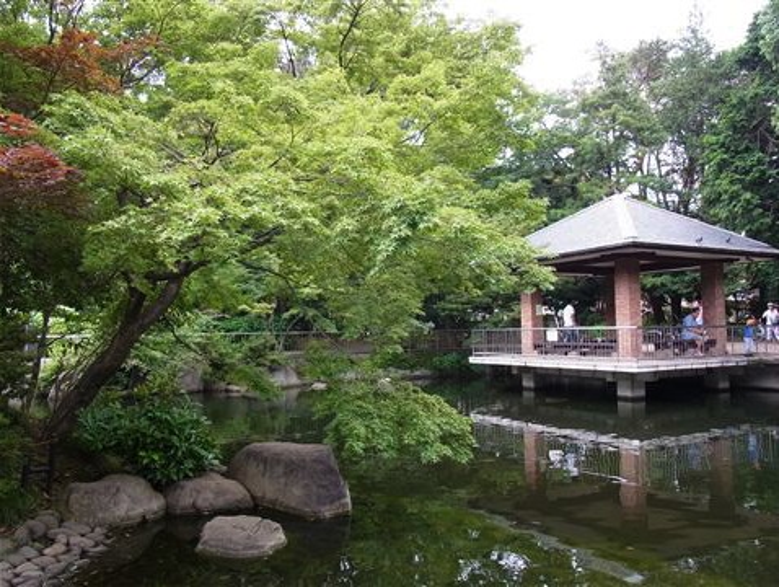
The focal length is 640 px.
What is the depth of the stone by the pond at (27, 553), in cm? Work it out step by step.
Edges: (18, 551), (40, 554)
True size ~ 22.0 cm
Apparent size = sqrt((40 - 18)**2 + (554 - 551)**2) = 22 px
Depth = focal length * true size / apparent size = 640 * 22.0 / 22 = 640.0 cm
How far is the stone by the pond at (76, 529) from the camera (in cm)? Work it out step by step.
Edges: (62, 530), (91, 529)
True size ~ 32.6 cm
Apparent size = sqrt((91 - 62)**2 + (530 - 529)**2) = 29 px
Depth = focal length * true size / apparent size = 640 * 32.6 / 29 = 719.4 cm
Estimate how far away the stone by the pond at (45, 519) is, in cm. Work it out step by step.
Edges: (39, 512), (57, 527)
True size ~ 25.9 cm
Apparent size = sqrt((57 - 39)**2 + (527 - 512)**2) = 23 px
Depth = focal length * true size / apparent size = 640 * 25.9 / 23 = 720.7 cm
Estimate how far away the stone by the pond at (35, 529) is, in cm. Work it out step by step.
Edges: (24, 526), (47, 526)
True size ~ 24.5 cm
Apparent size = 47 - 24 = 23 px
Depth = focal length * true size / apparent size = 640 * 24.5 / 23 = 681.7 cm
